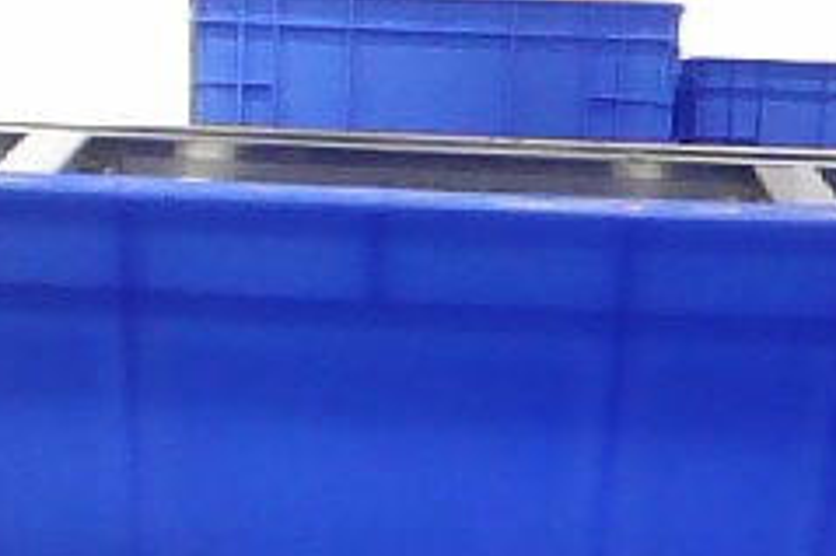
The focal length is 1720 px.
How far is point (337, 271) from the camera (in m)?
0.481
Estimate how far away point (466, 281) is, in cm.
48.0
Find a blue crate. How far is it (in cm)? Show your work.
Location: (281, 61)
Edge pixels: (195, 55), (677, 73)
Size in pixels = √((677 - 195)² + (73 - 55)²) = 482 px
Actual size ≈ 42.0 cm
Depth = focal length × actual size / size in pixels = 1720 × 42.0 / 482 = 149.9 cm
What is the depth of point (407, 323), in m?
0.486
